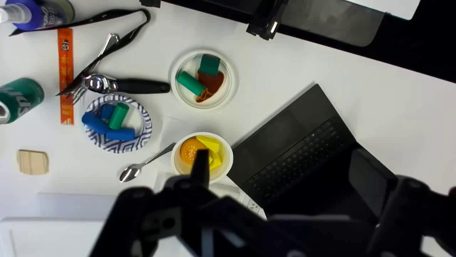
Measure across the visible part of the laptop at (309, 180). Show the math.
Real size ≈ 33.3 cm
Edge pixels: (269, 215), (356, 141)
Size in pixels = √((356 - 269)² + (215 - 141)²) = 114 px
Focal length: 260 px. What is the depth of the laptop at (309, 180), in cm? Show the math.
Distance from the camera = focal length · real size / size in pixels = 260 · 33.3 / 114 = 75.9 cm
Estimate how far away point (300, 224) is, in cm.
9.3
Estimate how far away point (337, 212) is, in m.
0.716
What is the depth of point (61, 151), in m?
0.654
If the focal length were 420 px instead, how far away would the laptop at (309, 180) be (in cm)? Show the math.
Distance from the camera = focal length · real size / size in pixels = 420 · 33.3 / 114 = 122.7 cm
